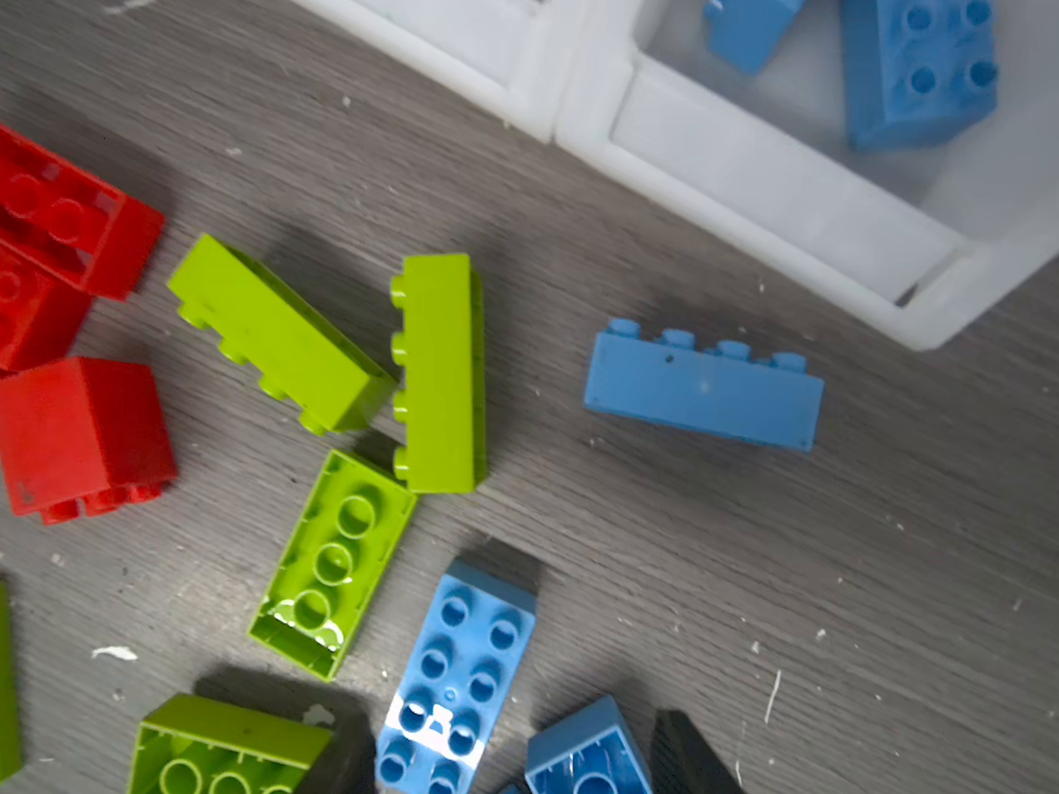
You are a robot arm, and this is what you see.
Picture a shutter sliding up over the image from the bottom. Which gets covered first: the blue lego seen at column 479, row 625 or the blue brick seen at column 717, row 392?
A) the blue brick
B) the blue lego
B
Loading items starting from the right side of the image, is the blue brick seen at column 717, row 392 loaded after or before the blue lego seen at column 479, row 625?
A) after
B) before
B
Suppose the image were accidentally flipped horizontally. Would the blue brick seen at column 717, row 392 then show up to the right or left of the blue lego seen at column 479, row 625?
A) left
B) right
A
